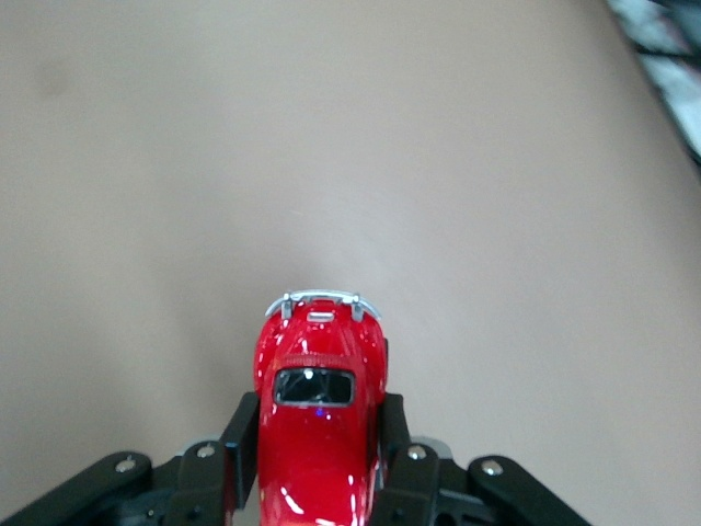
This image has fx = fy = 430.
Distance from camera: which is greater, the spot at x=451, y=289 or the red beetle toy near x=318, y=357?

That's the spot at x=451, y=289.

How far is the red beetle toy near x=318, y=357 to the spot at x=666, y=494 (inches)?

14.6 inches or so.

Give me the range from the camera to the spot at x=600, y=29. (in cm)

I'd estimate 35.7 centimeters.

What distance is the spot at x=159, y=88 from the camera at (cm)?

The spot at x=159, y=88 sits about 34.1 centimeters away.

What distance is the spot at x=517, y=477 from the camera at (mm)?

Its depth is about 104 millimeters.

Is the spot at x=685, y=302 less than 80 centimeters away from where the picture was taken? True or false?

True

